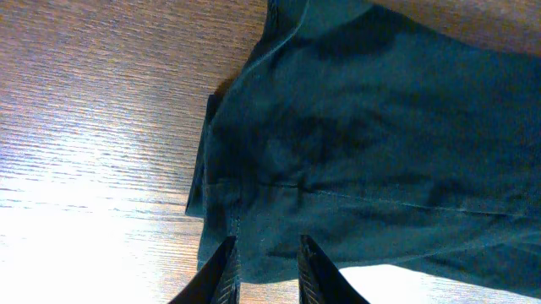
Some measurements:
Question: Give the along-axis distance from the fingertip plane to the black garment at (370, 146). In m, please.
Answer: 0.057 metres

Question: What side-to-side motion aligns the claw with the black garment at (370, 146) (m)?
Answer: right by 0.052 metres

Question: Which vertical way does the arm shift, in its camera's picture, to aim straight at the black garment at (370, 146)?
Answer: up

